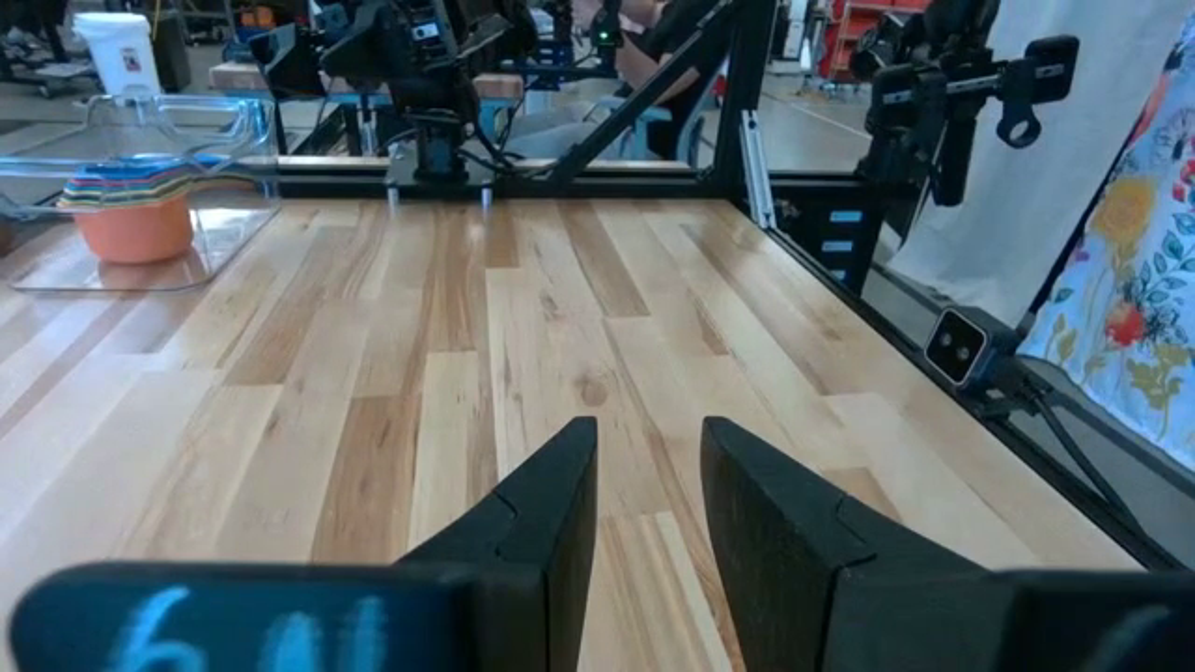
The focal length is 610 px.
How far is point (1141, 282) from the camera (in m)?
1.951
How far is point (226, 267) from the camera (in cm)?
53.4
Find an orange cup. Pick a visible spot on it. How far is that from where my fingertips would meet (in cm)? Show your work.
Where the fingertips would meet: at (657, 447), depth ≈ 11.0 cm
Orange cup: at (139, 234), depth ≈ 50.4 cm
Ahead = object depth − fingertip depth = 50.4 − 11.0 = 39.4 cm
Right of the fingertips ≈ -39.9 cm
Down from the fingertips ≈ -11.0 cm
Distance = √(ahead² + right² + down²) = √(39.4² + (-39.9)² + (-11.0)²) = 57.1 cm
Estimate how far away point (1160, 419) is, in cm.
188.7
